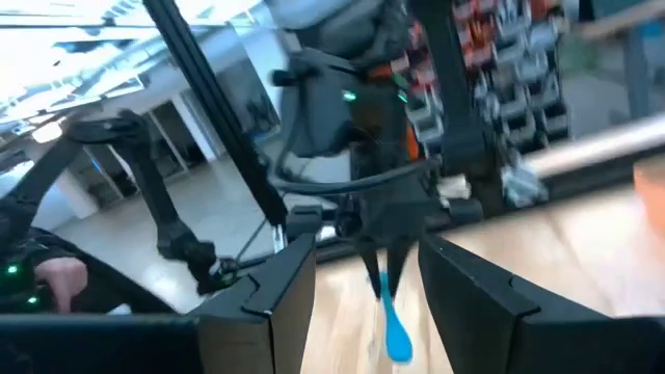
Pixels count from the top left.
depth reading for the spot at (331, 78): 22.9 centimetres
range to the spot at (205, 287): 74.1 centimetres
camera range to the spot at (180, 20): 50.6 centimetres
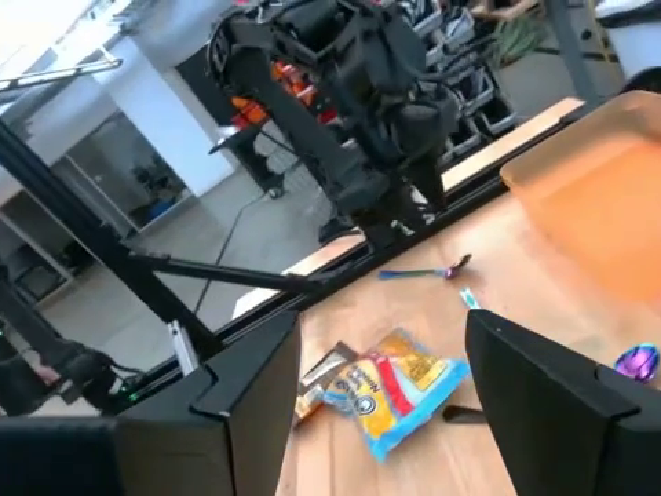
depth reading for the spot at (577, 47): 230.4 centimetres
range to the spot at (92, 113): 515.4 centimetres
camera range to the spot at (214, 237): 487.8 centimetres
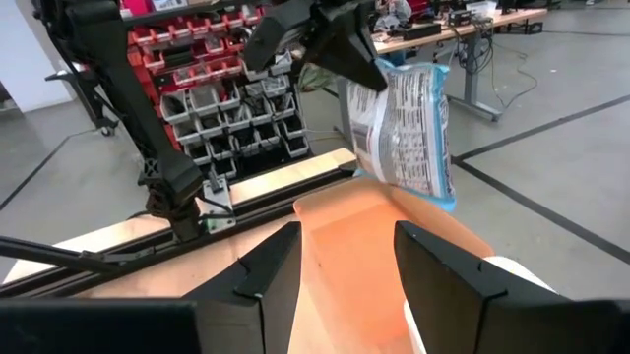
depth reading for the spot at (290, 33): 22.6 centimetres
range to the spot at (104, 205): 245.1 centimetres
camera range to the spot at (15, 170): 342.6 centimetres
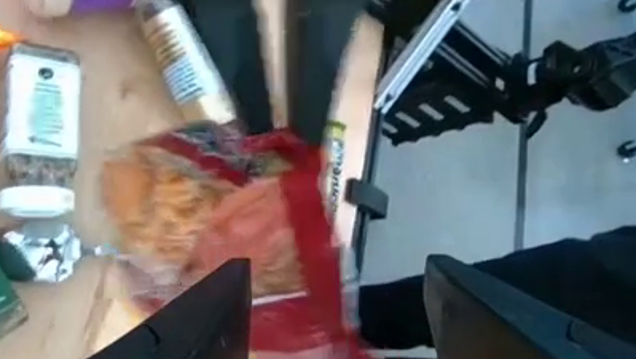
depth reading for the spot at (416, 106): 75.0 centimetres
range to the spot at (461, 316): 8.9 centimetres
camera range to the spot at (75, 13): 37.9 centimetres
